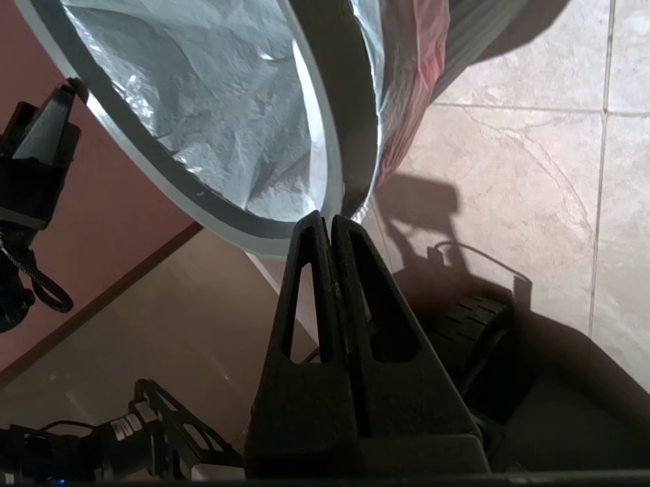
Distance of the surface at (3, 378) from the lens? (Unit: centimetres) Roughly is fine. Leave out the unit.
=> 68
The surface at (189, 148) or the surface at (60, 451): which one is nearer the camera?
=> surface at (189, 148)
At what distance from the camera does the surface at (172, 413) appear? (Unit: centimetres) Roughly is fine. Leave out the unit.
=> 64
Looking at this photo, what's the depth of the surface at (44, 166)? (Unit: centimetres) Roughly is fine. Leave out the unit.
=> 34
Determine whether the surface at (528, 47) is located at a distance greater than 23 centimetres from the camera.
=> Yes
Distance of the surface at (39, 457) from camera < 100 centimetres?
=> Yes
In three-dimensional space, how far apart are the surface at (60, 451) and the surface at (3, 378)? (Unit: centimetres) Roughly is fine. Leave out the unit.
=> 18
